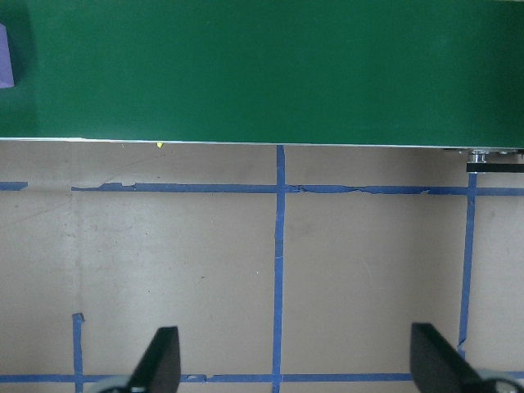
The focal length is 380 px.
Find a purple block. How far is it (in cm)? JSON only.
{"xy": [6, 73], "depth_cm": 36.5}
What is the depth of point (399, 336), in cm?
48.4
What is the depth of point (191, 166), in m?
0.46
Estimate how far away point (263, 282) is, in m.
0.47
